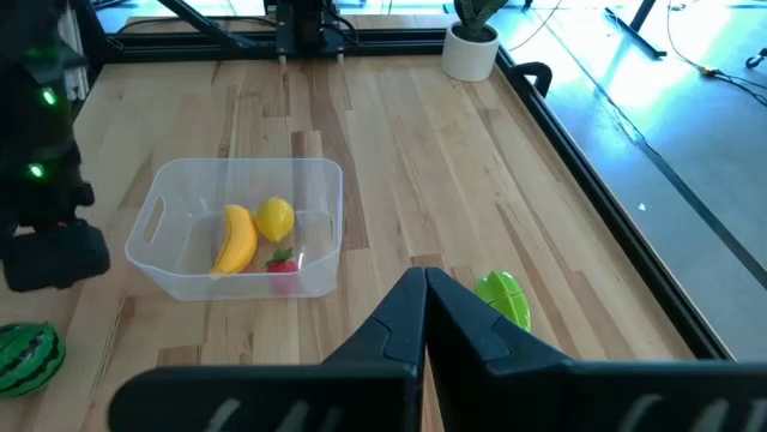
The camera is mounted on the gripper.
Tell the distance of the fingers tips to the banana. 0.361 m
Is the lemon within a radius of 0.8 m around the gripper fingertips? yes
